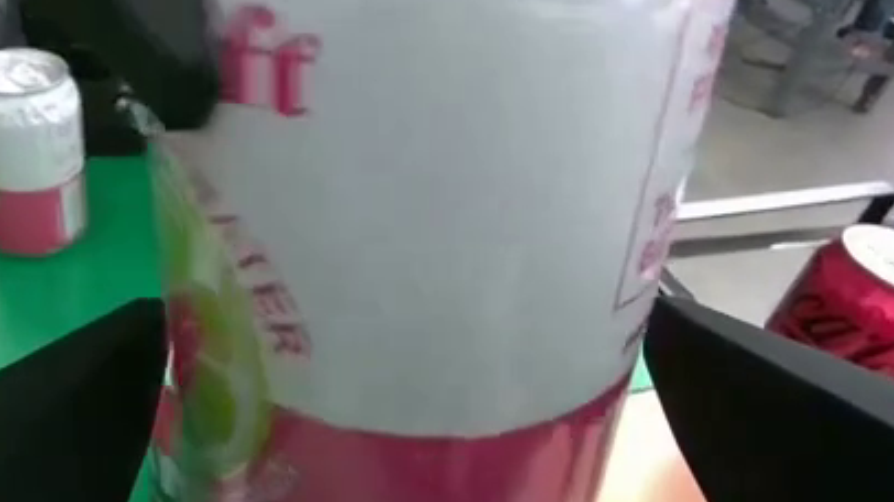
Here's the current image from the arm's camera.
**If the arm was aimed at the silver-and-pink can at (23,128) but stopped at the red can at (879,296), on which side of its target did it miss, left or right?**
right

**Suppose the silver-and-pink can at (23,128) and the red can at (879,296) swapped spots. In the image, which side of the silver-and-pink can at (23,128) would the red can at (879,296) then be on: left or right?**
left

